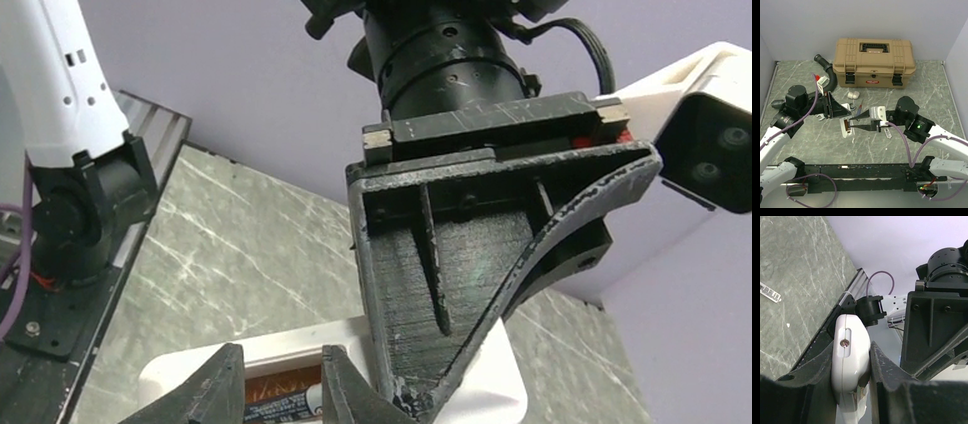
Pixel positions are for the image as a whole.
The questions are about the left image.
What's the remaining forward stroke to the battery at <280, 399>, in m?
0.008 m forward.
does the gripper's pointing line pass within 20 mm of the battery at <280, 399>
no
